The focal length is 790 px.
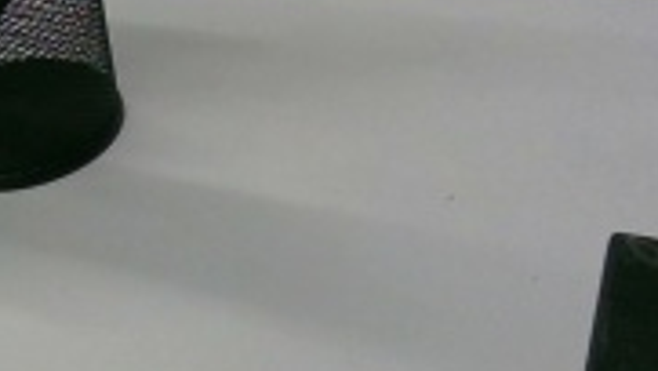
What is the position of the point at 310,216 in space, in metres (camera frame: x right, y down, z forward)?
(-0.007, 0.010, 0.259)

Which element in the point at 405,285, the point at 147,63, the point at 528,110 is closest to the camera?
the point at 405,285

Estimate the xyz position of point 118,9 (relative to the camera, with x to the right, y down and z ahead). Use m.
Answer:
(-0.101, -0.085, 0.372)

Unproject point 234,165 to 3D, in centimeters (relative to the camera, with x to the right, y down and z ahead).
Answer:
(-3.4, -0.7, 27.9)

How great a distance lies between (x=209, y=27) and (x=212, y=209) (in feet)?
0.42

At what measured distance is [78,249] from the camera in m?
0.24

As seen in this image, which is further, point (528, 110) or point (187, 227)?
point (528, 110)

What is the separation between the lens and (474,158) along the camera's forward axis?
286mm

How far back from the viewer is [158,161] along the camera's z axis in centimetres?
27.9

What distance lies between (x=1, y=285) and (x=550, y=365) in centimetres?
15.7

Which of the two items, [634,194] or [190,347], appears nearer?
[190,347]

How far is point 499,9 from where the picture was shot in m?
0.37

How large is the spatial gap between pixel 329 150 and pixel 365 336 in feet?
0.28

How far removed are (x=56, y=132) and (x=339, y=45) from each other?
0.13m

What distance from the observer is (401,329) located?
22.4cm

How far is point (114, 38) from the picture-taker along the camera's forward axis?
35.0 centimetres

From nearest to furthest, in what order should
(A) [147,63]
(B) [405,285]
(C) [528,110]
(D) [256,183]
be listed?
(B) [405,285] → (D) [256,183] → (C) [528,110] → (A) [147,63]

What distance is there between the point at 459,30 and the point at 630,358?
0.27 meters

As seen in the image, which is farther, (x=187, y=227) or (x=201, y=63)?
(x=201, y=63)

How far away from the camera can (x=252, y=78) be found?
323 mm

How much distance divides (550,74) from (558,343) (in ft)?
0.45

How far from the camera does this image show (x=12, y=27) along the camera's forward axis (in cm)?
23.3

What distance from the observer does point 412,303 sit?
0.759 feet
